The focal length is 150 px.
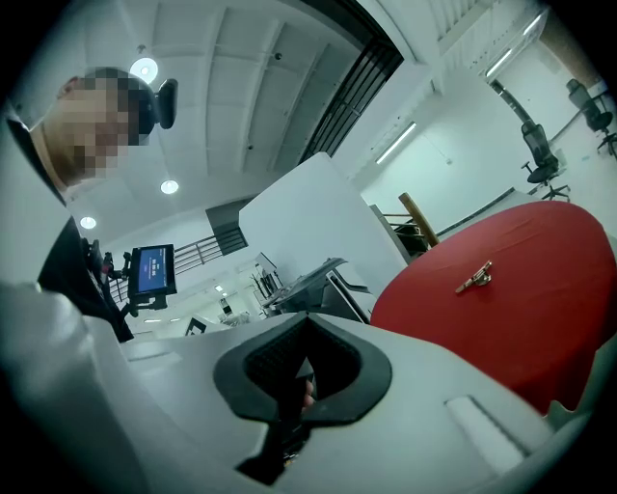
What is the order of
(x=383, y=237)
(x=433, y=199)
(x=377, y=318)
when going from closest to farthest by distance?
(x=377, y=318)
(x=383, y=237)
(x=433, y=199)

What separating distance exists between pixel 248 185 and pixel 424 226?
5962 millimetres

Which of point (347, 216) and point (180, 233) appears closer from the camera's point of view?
point (347, 216)

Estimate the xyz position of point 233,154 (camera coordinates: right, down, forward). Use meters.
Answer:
(-2.760, -3.246, 4.430)

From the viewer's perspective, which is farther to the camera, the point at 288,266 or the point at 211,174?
the point at 211,174

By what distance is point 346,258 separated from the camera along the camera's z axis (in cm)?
153.3

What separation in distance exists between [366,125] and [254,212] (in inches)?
108.06

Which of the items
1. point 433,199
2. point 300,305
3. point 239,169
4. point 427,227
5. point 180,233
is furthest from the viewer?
point 239,169

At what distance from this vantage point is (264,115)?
3.675 metres

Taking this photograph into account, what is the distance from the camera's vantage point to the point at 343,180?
133.9cm

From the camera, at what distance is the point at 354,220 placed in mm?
1374

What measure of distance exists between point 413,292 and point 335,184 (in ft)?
3.906

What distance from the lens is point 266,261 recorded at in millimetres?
2517

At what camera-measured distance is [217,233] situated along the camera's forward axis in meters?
4.555

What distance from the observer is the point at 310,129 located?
4940 mm

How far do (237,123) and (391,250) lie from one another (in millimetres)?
5389

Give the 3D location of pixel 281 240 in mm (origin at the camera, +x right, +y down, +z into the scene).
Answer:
(-451, -63, 2301)

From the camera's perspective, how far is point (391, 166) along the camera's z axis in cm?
311.1

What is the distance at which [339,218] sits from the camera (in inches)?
58.33

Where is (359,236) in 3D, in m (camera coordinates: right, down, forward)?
(0.477, -0.076, 1.378)

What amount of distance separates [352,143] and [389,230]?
2.330 m

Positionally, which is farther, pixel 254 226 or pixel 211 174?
pixel 211 174

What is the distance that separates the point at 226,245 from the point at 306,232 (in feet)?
12.515
